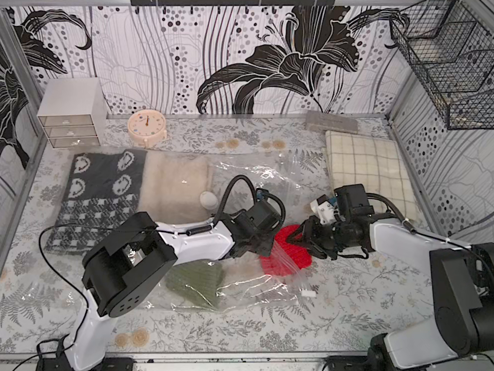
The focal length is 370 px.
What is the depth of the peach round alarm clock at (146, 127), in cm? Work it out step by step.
Actual span ≈ 12.2 cm
Edges: (127, 127), (165, 127)
Apparent span = 165 - 127 = 38 px
Depth = focal length * actual span / apparent span = 370 * 12.2 / 38 = 118.8 cm
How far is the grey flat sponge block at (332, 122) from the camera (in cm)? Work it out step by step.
Actual span ≈ 17.0 cm
Edges: (305, 119), (358, 124)
Apparent span = sqrt((358 - 305)^2 + (124 - 119)^2) = 53 px
Depth = focal length * actual span / apparent span = 370 * 17.0 / 53 = 118.7 cm
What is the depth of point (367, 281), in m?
0.88
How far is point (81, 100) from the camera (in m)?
1.09
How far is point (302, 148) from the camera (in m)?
1.15
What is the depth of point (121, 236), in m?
0.53
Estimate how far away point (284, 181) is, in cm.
105.6
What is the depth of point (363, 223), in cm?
68.5
